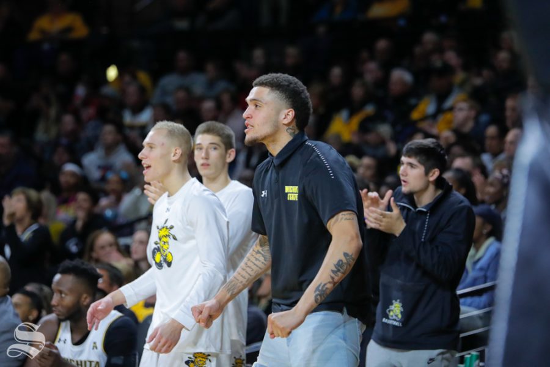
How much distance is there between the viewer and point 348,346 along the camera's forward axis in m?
6.86

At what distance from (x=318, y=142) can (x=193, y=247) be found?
4.74 ft

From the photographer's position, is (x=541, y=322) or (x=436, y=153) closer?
(x=541, y=322)

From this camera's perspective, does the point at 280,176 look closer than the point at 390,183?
Yes

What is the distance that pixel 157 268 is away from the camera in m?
8.78

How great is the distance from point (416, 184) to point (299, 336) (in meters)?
2.94

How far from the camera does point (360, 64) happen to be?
22.4 meters

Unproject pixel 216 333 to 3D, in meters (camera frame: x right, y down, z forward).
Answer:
(-0.34, 0.88, 8.72)

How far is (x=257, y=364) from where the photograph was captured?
23.7ft

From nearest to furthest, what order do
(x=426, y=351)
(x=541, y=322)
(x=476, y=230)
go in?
(x=541, y=322) → (x=426, y=351) → (x=476, y=230)

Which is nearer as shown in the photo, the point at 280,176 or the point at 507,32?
the point at 280,176

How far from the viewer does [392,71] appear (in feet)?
66.9

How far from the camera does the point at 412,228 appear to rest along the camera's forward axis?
940cm

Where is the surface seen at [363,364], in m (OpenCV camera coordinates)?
(0.65, 1.32, 10.94)

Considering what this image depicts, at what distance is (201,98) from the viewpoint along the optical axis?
23.6m

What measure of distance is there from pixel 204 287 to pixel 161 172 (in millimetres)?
1304

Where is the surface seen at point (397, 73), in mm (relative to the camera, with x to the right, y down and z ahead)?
(1645, -1472, 20019)

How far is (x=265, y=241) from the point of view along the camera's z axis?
7816 mm

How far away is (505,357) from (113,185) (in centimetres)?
1874

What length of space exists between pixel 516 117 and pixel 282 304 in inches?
350

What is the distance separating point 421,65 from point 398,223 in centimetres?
1207

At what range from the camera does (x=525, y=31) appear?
1504mm

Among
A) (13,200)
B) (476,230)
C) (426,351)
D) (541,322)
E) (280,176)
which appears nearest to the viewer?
(541,322)
